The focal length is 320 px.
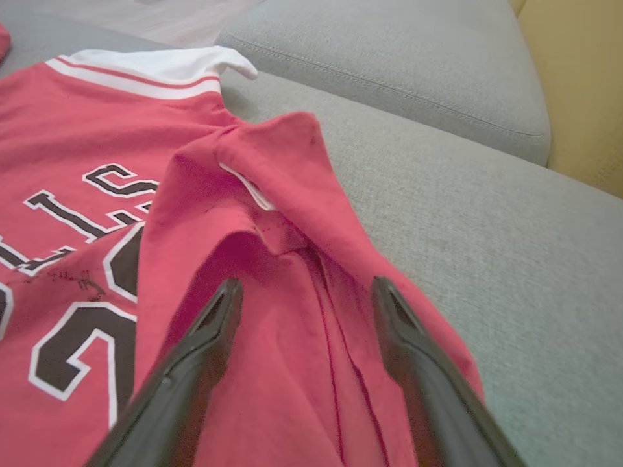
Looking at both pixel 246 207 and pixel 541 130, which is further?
pixel 541 130

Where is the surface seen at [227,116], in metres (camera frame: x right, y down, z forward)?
(-0.058, -0.082, 0.222)

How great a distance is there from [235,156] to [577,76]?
60.3 centimetres

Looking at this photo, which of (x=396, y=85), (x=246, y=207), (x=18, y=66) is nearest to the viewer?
(x=246, y=207)

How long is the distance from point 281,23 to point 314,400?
56.5 cm

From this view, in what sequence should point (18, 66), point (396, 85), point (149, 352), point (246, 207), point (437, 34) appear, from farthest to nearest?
1. point (437, 34)
2. point (396, 85)
3. point (18, 66)
4. point (246, 207)
5. point (149, 352)

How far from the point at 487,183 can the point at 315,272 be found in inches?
7.37

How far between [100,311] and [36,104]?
7.41 inches

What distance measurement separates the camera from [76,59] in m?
0.254

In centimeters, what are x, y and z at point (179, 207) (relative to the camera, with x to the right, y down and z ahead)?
(-6.1, -1.2, 14.7)

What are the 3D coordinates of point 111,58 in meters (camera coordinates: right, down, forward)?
(-0.162, -0.143, 0.252)

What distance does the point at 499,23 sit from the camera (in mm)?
804

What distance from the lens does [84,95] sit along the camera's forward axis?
0.234 meters

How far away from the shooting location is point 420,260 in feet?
0.628

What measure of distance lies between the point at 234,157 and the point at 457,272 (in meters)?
0.141

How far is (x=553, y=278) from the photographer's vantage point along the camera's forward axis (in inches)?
8.06

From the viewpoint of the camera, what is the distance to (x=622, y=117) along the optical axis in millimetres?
377

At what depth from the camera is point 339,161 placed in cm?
24.2

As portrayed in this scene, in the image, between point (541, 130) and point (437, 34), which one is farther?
point (437, 34)

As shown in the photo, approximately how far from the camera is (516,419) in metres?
0.143

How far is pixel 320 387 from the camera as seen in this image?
0.416 feet

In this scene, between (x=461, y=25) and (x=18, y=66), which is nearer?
(x=18, y=66)

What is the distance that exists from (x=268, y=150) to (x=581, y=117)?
0.502m
